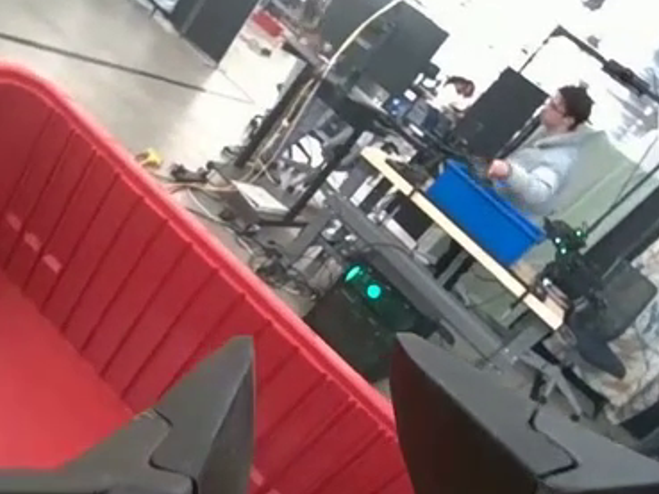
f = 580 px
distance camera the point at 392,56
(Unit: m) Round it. 2.90 metres or so.
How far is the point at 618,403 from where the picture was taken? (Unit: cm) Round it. I'd say 482 centimetres.
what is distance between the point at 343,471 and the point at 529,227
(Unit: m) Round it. It's about 2.39 metres.
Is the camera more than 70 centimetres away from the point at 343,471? no
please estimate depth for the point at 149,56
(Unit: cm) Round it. The point at 149,56 sits about 450 centimetres away.
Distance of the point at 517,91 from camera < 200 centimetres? no
